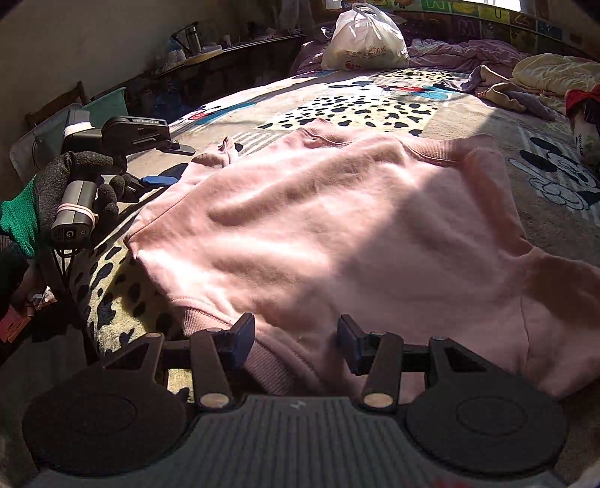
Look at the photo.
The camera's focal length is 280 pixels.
> In this picture, how far from the camera is the pink sweatshirt at <338, 210> (inches)? Number only.
10.2
> Compared with the cartoon-print blanket at <375, 101>, is the cluttered shelf at <195, 41> farther from the camera? (Y/N)
Y
> Pixel <404, 219> and the white plastic bag at <364, 38>: which is further from the camera?
white plastic bag at <364, 38>
> How much extra depth does the green bin at <109, 101> have over pixel <311, 267> (inches)? Number only.
29.4
> Tell me how far it is between pixel <438, 243> and the green bin at <109, 101>. [inches] Number only.
57.2
> What's the camera's distance to pixel <415, 316> (inches)? Number only.
6.7
